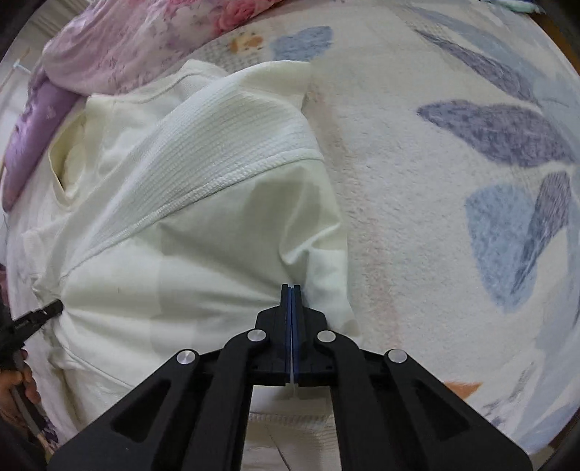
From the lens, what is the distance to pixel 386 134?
161 mm

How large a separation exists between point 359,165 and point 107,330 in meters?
0.256

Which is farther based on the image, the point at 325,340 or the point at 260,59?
the point at 260,59

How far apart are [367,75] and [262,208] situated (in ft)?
0.578

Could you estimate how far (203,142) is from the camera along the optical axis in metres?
0.118

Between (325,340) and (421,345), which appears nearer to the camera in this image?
(325,340)

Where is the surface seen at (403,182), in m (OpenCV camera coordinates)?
(0.087, -0.040, 0.153)

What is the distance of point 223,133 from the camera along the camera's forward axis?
0.118m

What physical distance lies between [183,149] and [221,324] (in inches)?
4.30

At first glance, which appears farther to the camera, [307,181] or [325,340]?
[307,181]

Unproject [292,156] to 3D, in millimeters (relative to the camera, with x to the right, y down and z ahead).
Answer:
(1, -41, 112)

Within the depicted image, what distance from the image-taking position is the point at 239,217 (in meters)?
0.118

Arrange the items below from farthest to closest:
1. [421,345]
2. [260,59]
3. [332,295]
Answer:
[260,59], [421,345], [332,295]

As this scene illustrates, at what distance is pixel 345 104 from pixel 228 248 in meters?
0.154

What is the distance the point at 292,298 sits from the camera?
0.342 feet

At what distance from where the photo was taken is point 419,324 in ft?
0.433

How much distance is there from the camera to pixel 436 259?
5.39 inches

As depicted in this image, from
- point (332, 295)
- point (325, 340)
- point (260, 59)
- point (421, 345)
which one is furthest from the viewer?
point (260, 59)

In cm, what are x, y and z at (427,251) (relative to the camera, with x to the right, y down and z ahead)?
(9.8, 1.2, 14.0)

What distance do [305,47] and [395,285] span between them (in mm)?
251

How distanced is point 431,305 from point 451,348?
4.3 centimetres

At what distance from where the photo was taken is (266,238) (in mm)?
121

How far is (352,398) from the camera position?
0.163 ft
